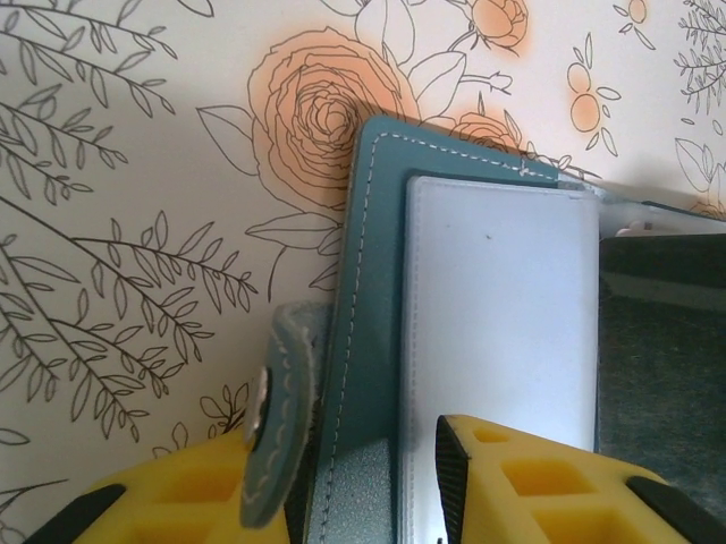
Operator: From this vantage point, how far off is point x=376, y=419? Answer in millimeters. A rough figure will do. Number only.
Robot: 93
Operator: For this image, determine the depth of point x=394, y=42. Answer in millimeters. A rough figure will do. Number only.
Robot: 102
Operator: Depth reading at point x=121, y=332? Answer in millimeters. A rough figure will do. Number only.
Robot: 80
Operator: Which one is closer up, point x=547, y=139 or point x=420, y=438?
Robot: point x=420, y=438
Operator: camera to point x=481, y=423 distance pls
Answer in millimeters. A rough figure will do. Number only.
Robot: 83
